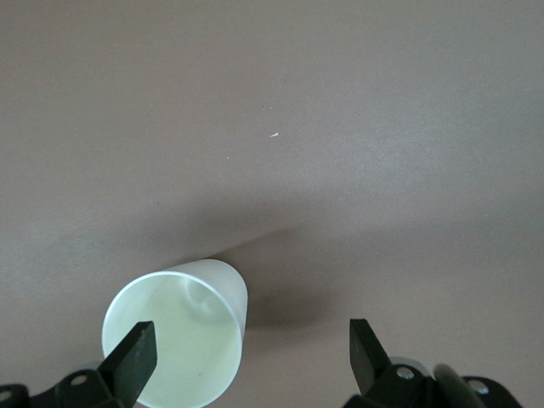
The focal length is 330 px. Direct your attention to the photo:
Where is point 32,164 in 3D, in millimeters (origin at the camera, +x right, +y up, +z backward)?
(-195, 33, -263)

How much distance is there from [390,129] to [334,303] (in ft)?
0.445

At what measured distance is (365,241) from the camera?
24.5 cm

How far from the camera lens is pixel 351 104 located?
0.240 meters

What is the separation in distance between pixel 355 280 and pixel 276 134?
0.409 feet

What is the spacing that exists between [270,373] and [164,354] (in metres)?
0.093

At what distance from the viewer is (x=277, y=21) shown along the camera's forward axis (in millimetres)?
241

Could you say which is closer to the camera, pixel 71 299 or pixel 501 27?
pixel 501 27

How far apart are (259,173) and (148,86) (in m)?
0.110

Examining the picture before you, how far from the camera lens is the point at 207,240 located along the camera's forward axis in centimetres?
25.5

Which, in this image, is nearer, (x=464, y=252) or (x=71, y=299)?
(x=464, y=252)

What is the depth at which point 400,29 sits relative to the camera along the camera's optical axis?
0.235 metres

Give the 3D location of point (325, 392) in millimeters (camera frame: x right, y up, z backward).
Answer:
(40, -145, -254)

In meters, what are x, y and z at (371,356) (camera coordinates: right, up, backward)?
(0.035, -0.054, -0.116)

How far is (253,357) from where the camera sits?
0.844 ft

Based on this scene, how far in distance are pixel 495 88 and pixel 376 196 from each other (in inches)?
4.44

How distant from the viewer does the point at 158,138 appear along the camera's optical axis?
0.253 meters

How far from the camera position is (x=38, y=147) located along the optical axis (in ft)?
0.859

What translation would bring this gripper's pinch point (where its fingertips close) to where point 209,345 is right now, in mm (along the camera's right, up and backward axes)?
(-34, -38, -64)

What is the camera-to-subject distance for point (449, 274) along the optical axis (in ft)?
0.792

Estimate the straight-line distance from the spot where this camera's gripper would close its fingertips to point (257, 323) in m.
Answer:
0.097

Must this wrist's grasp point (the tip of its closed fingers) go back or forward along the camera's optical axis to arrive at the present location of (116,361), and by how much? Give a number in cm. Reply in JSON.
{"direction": "back", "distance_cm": 4.8}

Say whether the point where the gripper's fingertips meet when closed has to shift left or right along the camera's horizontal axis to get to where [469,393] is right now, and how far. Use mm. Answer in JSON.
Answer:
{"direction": "right", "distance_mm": 66}

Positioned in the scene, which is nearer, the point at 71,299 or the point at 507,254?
the point at 507,254

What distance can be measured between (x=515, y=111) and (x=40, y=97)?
360 millimetres
